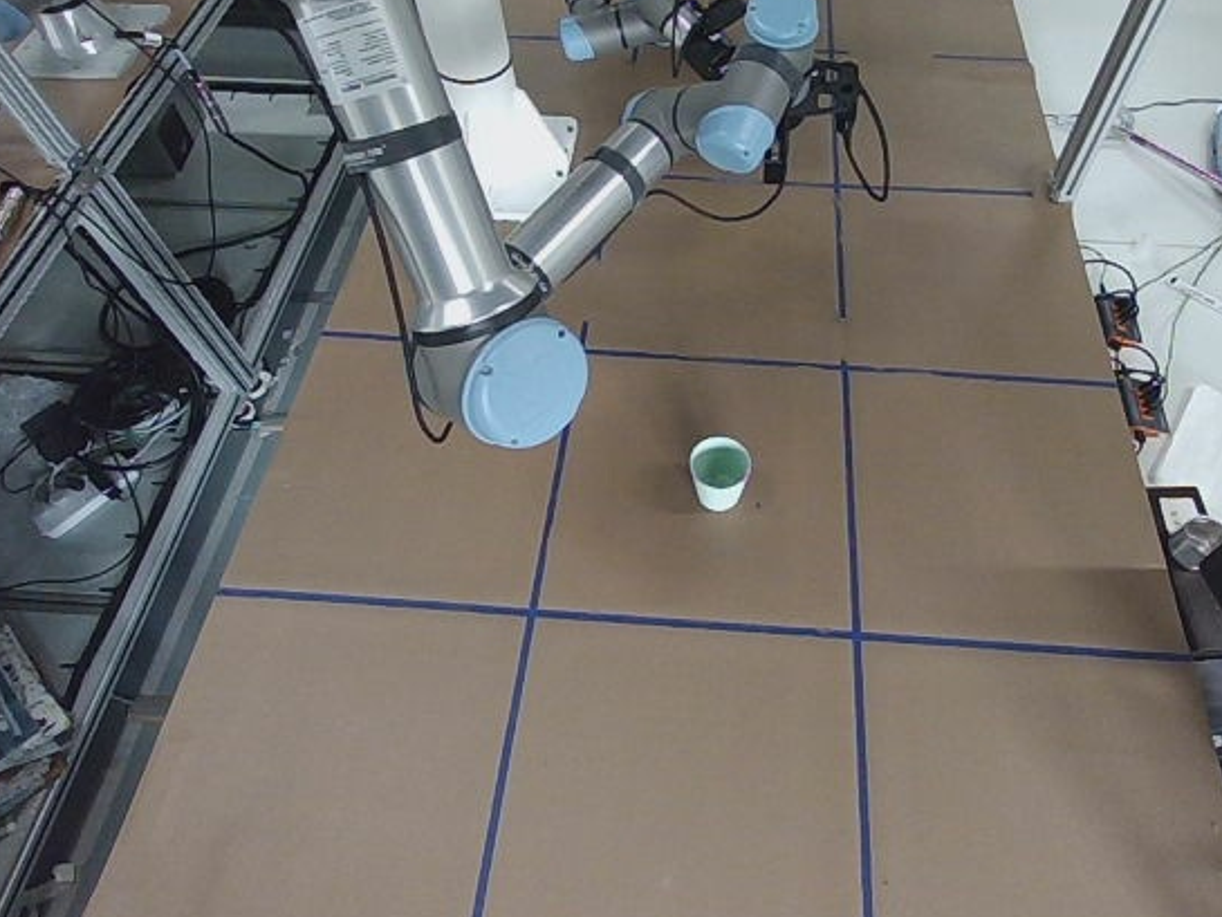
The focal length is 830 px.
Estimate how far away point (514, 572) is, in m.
1.053
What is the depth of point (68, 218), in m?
1.519
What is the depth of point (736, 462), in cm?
108.4
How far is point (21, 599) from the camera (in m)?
1.787
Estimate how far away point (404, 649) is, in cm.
99.7
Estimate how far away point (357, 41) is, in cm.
59.7
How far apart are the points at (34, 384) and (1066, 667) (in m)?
2.337
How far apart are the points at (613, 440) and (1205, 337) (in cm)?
102.3
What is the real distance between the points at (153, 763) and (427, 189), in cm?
75.2
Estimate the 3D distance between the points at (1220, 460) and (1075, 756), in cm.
58.4
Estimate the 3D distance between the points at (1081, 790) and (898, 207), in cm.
92.4
